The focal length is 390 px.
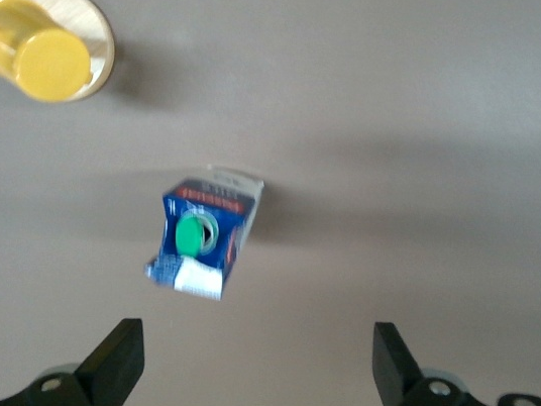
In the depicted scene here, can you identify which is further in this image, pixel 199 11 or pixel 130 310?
pixel 130 310

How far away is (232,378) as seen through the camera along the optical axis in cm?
56.9

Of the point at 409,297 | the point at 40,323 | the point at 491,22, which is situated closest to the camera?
the point at 491,22

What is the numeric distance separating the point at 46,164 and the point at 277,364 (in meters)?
0.413

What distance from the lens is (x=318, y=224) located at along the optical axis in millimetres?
514

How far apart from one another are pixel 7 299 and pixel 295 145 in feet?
1.494

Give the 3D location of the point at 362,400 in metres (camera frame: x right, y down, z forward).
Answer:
(0.134, 0.286, 0.566)

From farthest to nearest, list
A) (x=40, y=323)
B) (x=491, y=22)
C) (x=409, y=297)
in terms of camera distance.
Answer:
(x=40, y=323) → (x=409, y=297) → (x=491, y=22)

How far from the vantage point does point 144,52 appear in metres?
0.479

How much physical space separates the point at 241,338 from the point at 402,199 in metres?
0.292

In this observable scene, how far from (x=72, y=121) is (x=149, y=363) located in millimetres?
350

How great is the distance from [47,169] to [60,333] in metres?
0.236

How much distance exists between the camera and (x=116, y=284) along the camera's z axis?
547 mm

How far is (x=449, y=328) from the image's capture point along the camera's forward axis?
0.535 metres

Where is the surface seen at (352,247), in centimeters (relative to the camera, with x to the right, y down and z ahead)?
(11.0, 5.9, 51.8)

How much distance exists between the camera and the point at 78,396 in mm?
100

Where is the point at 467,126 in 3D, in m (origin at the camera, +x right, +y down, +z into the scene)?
(0.247, -0.095, 0.477)

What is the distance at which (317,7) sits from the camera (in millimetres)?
458

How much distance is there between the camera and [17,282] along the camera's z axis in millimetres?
553

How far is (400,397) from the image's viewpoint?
11.4cm

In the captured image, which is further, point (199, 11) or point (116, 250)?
point (116, 250)

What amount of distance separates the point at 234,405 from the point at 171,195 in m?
0.395

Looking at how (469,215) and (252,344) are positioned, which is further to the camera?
(252,344)
